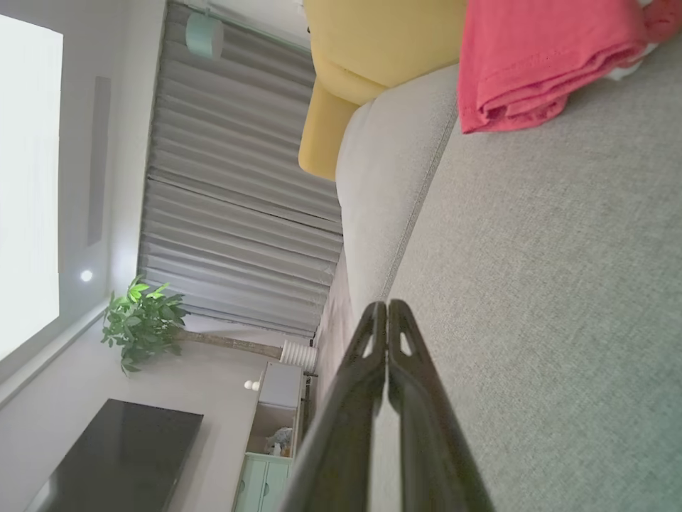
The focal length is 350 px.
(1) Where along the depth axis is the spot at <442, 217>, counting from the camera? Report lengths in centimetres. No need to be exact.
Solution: I'd say 32 cm.
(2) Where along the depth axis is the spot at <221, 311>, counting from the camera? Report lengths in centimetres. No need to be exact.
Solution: I'd say 432 cm.
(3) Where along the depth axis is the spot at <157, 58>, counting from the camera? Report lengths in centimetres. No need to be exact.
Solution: I'd say 340 cm.
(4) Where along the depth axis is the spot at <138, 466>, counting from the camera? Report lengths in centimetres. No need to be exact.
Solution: I'd say 235 cm.
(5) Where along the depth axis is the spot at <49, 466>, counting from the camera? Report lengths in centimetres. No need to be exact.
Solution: I'd say 228 cm.
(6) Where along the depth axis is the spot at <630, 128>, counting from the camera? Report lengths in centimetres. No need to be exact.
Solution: I'd say 14 cm.
